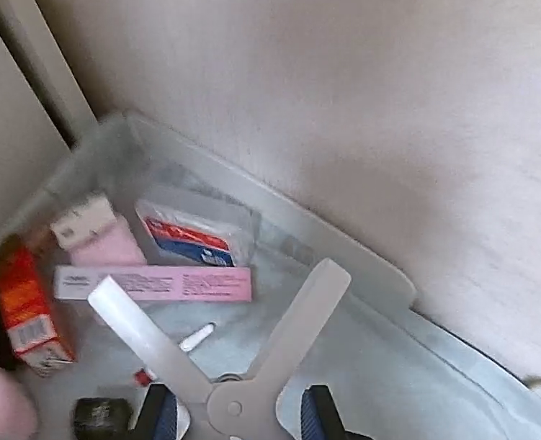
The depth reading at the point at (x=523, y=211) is 18.0 centimeters.
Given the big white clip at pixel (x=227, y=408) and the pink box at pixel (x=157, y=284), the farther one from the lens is the pink box.
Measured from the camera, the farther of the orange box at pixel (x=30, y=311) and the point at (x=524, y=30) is the orange box at pixel (x=30, y=311).
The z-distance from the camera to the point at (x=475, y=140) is 17.5 centimeters.
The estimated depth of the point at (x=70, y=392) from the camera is 29.1 centimeters.
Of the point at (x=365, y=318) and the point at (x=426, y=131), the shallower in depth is the point at (x=426, y=131).
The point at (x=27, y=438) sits 26.8 centimeters from the camera.
